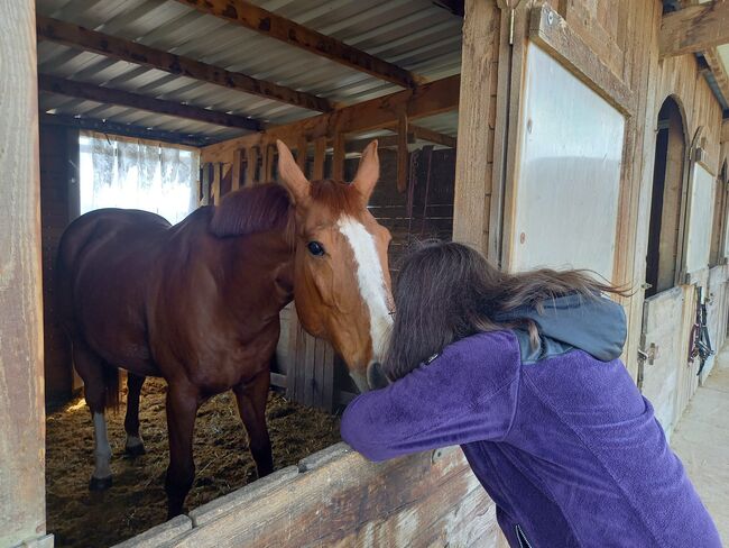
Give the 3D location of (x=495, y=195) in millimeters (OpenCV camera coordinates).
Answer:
(425, -253, 1523)

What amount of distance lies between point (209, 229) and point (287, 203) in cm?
49

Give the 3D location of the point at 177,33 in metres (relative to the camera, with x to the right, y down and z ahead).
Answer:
(-1.19, -1.54, 3.00)

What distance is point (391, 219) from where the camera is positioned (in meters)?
4.38

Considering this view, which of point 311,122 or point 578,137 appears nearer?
point 578,137

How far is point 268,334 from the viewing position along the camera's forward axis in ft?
7.06

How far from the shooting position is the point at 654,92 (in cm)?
282

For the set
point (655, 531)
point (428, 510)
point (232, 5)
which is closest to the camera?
point (655, 531)

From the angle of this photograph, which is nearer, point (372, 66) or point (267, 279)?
point (267, 279)

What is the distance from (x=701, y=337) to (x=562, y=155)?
408 cm

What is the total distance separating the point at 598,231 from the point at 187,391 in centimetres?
205

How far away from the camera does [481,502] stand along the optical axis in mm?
1551

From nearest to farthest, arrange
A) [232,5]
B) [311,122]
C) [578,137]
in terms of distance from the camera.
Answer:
[578,137], [232,5], [311,122]

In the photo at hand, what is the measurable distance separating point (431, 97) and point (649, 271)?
2.95 m

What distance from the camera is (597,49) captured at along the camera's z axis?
2.02 metres

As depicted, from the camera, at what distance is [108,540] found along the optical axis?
7.02 ft

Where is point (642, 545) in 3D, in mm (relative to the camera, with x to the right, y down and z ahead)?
(527, 514, 891)

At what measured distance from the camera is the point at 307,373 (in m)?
4.04

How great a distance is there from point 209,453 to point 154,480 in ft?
1.36

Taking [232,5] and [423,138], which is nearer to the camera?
[232,5]

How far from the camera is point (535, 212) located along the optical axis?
65.6 inches

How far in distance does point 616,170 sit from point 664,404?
2.33m

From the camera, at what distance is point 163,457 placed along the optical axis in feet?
9.79
